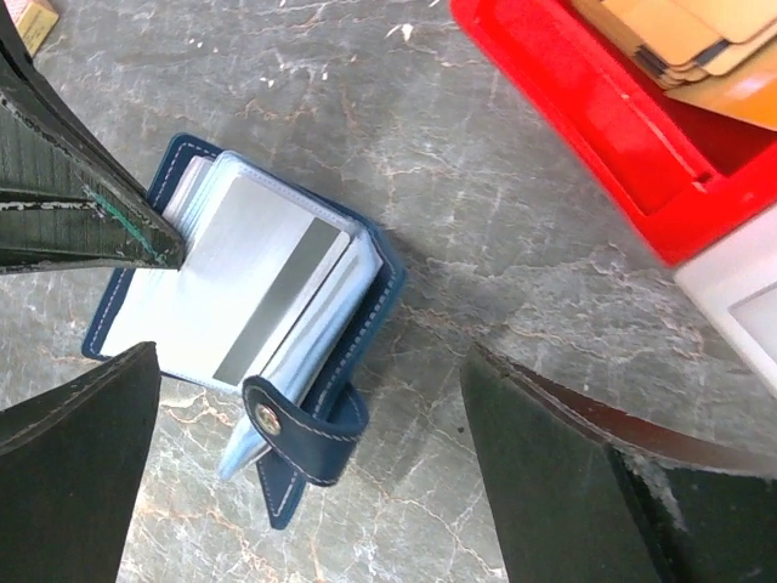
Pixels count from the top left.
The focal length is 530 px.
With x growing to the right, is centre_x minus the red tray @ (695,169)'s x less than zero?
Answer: yes
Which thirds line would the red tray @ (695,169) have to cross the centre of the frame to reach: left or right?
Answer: left
